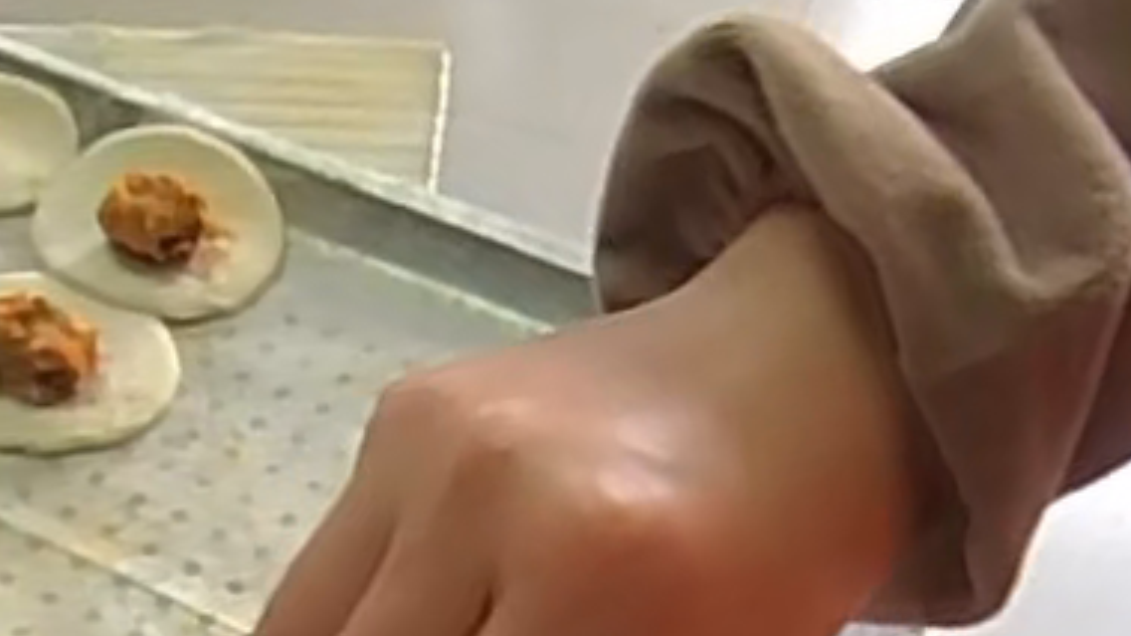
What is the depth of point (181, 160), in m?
0.734
